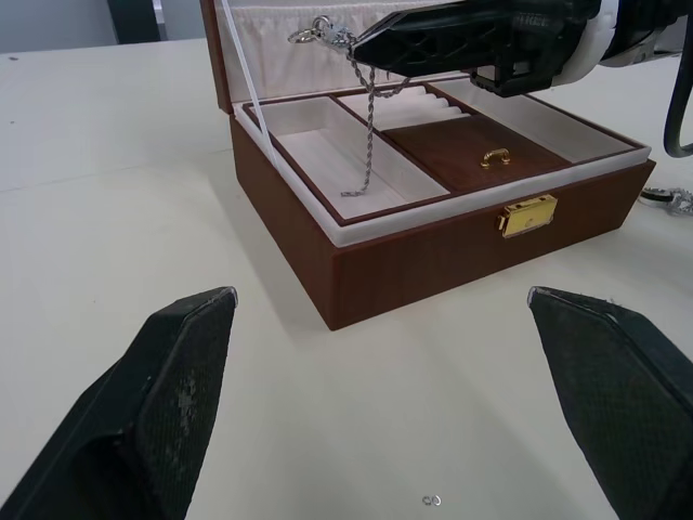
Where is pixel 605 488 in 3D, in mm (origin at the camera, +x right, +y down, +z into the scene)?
(45, 40, 74)

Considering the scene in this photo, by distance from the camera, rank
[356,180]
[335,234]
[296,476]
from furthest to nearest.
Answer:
[356,180] → [335,234] → [296,476]

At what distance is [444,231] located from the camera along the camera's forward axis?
0.687 ft

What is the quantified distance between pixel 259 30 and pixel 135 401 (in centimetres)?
30.1

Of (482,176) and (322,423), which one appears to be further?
(482,176)

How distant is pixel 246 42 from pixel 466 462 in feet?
0.955

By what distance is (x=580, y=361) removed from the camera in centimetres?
8.1

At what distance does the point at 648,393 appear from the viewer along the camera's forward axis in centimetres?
6.4

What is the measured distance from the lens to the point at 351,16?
1.063 ft

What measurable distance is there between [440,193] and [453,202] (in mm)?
14

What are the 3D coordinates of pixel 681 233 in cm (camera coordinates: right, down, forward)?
(23.5, -1.8, 29.5)

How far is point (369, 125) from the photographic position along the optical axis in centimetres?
27.1

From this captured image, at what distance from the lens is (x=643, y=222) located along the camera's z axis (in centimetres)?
30.4

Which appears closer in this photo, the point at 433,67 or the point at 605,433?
the point at 605,433

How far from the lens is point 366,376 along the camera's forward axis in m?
0.197

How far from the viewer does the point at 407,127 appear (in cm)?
27.3

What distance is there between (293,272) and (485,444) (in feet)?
0.445

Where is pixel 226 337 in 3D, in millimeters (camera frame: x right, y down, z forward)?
(-27, 18, 97)

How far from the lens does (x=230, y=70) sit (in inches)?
11.50

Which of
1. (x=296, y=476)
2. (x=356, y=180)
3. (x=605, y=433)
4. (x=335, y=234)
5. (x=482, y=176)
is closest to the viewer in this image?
(x=605, y=433)

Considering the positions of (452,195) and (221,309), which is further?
(452,195)

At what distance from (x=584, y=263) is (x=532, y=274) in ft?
0.126

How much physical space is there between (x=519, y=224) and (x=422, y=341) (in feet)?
0.265
